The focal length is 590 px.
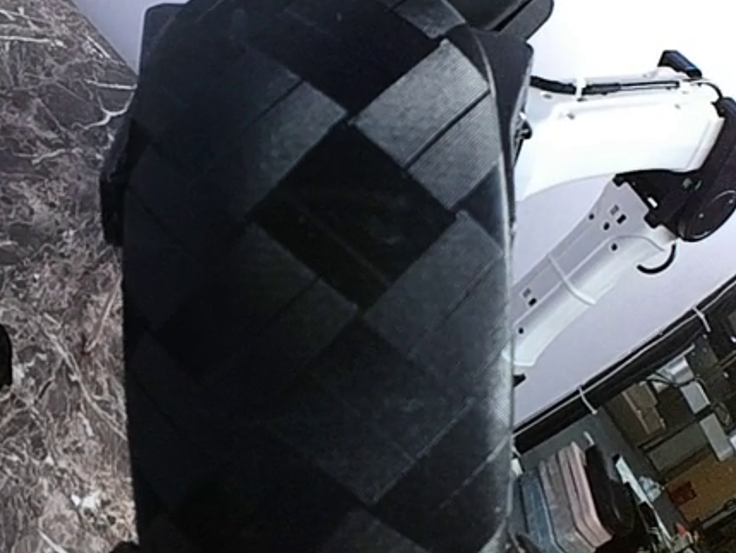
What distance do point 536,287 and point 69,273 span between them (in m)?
0.369

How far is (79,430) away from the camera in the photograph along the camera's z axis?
11.57 inches

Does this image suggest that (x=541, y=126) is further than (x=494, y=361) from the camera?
Yes

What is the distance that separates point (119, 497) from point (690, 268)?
73.0 centimetres

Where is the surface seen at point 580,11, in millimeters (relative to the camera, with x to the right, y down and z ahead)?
(260, -312, 626)

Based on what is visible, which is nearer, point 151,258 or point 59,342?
point 151,258

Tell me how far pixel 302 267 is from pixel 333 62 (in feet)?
0.101

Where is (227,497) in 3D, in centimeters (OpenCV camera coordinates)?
(-1.9, 3.1, 7.7)

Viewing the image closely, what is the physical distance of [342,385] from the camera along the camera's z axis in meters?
0.079

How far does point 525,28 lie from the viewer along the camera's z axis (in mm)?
246

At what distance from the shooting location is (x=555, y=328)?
499mm

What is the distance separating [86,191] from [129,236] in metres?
0.393

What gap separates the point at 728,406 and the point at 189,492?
92.3 cm

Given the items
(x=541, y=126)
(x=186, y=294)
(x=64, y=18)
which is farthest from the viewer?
(x=64, y=18)

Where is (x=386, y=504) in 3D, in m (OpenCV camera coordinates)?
(0.003, 0.032, 0.078)

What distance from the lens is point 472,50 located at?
0.088 metres

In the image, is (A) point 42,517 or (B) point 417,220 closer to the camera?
(B) point 417,220

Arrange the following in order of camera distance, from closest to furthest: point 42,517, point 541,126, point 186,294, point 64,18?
point 186,294, point 42,517, point 541,126, point 64,18

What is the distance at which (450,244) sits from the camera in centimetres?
8.4

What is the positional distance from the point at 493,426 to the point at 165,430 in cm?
4.8

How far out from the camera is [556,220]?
700 millimetres

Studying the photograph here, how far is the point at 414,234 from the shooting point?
0.083 metres

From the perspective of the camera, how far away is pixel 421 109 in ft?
0.276
